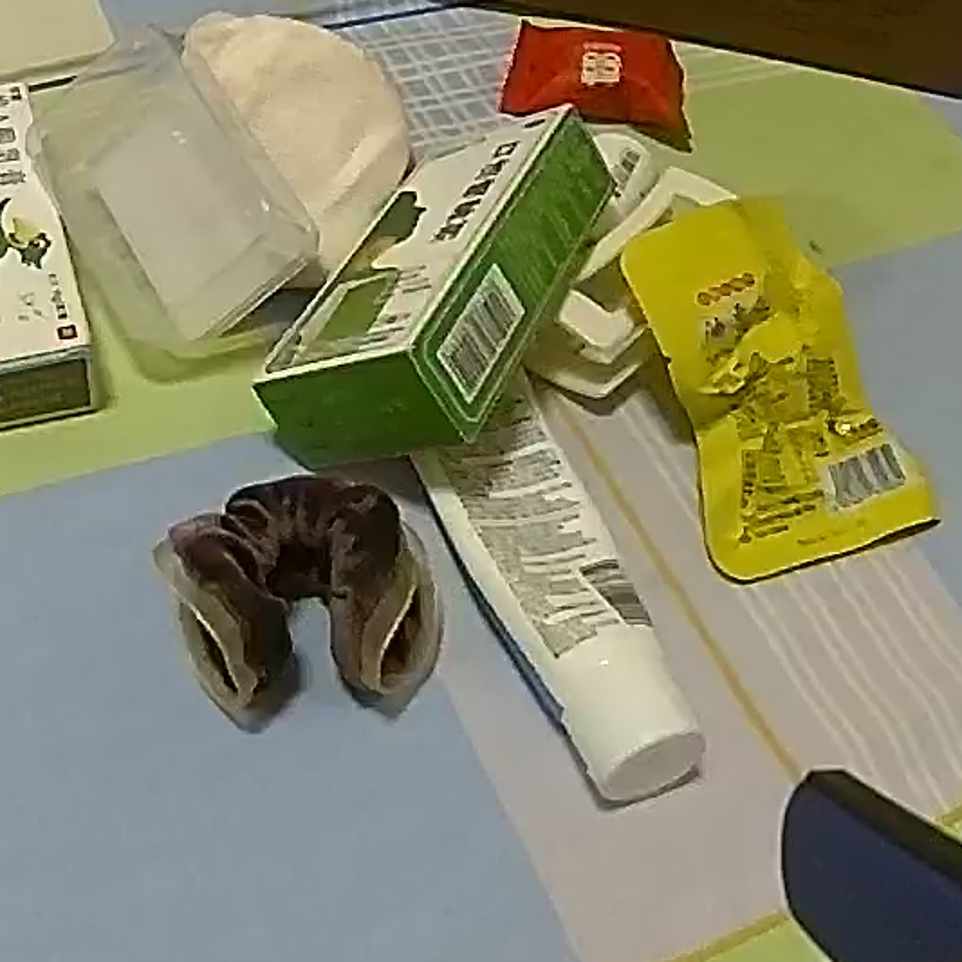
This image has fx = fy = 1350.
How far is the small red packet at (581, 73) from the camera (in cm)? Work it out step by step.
True size ≈ 6.3 cm
Edges: (510, 61), (682, 92)
Size in the image = √((682 - 510)² + (92 - 61)²) = 175 px
Depth = focal length × true size / size in the image = 1350 × 6.3 / 175 = 48.6 cm
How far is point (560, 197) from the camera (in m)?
0.36
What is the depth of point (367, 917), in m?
0.29
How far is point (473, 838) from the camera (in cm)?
29.9
